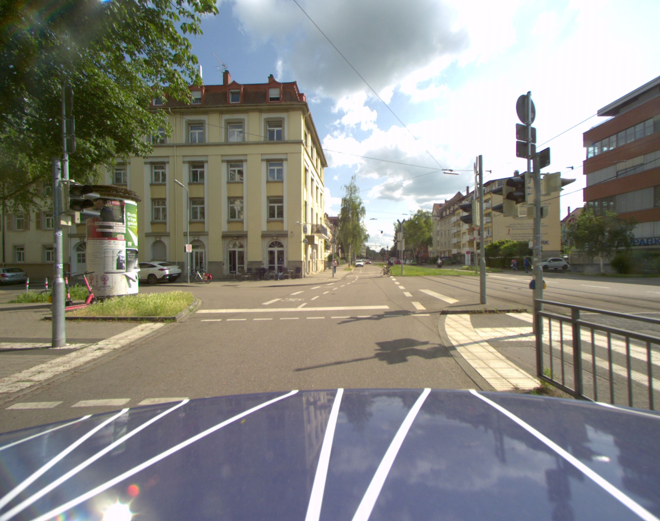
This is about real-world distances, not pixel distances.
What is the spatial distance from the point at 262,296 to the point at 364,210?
35.8m

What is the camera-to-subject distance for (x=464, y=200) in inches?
2619

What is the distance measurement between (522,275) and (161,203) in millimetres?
35600

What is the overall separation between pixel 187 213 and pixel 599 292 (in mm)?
29463

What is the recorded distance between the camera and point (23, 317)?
319 inches

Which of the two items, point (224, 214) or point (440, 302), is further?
point (224, 214)

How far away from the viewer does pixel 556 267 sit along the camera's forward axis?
30.2 metres

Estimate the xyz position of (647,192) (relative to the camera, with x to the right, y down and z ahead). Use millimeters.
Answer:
(39373, -8426, 30093)

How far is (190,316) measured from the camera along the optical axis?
27.2 feet

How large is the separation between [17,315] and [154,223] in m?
17.5

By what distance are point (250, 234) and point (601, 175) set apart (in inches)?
1928

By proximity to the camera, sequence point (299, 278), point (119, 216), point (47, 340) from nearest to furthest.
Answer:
point (47, 340) → point (119, 216) → point (299, 278)

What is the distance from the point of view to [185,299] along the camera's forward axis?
31.9ft

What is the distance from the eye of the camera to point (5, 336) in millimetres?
6127

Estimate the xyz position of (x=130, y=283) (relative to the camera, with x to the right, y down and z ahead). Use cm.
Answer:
(-728, 85, 975)

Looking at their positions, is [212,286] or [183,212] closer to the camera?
[212,286]

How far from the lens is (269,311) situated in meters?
8.75

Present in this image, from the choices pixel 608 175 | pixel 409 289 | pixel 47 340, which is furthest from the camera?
pixel 608 175

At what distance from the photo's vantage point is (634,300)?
30.1 feet

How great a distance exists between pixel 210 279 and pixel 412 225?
5828 centimetres

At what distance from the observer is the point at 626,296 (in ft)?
33.1

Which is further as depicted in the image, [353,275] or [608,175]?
[608,175]

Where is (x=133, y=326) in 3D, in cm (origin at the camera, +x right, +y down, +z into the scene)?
(-507, 170, 688)
